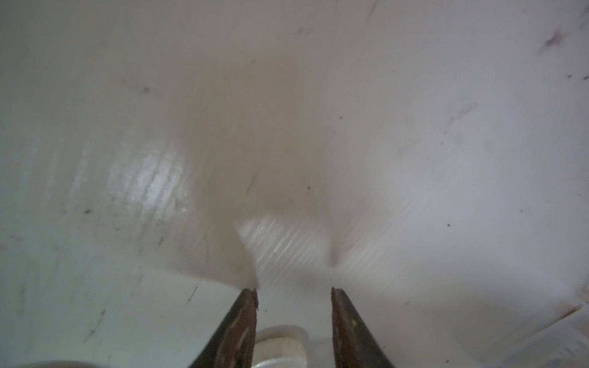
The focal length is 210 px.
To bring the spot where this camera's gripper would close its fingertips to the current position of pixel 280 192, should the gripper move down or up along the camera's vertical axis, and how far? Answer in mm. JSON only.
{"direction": "up", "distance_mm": 47}

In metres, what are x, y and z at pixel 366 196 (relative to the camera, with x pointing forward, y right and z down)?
(0.089, 0.032, 0.006)

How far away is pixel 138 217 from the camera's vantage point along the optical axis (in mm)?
69

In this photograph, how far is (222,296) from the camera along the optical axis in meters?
0.097

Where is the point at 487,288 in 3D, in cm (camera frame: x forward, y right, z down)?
(16.2, 15.4, 7.9)

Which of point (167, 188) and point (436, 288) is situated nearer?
point (167, 188)

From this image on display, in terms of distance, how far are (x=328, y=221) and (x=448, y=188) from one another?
0.060m

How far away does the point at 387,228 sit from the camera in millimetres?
101

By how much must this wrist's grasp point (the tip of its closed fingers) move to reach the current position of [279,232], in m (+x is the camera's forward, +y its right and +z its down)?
(-0.008, -0.006, -0.031)

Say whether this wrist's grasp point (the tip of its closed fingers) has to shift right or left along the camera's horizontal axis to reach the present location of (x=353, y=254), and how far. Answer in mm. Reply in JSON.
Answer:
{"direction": "right", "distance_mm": 31}

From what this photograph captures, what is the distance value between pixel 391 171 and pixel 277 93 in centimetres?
5.5

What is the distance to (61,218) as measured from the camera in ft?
0.207

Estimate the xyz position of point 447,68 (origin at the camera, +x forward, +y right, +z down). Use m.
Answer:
(0.070, 0.053, -0.036)

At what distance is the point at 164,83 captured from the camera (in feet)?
0.176

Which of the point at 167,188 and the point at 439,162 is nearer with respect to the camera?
the point at 167,188

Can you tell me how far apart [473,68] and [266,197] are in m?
0.085

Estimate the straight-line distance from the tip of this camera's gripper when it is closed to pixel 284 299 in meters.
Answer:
0.017

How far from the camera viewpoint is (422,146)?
0.082 meters

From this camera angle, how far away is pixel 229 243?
0.275ft

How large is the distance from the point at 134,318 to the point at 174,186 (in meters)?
0.067

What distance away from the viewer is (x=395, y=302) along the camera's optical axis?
0.454 feet

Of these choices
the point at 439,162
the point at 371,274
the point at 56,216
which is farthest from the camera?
the point at 371,274

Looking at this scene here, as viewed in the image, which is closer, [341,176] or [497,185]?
[341,176]

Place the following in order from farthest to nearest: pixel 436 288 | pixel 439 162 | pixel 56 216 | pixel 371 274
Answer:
pixel 436 288 → pixel 371 274 → pixel 439 162 → pixel 56 216

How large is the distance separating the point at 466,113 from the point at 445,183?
30 millimetres

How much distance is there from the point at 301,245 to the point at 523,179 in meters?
0.121

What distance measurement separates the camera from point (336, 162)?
3.04 inches
